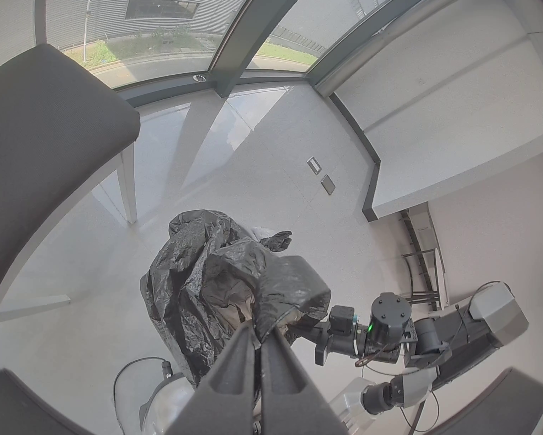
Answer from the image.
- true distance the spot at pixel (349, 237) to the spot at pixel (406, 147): 1.72 meters
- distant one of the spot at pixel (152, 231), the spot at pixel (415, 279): the spot at pixel (415, 279)
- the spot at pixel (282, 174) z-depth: 1.05 meters
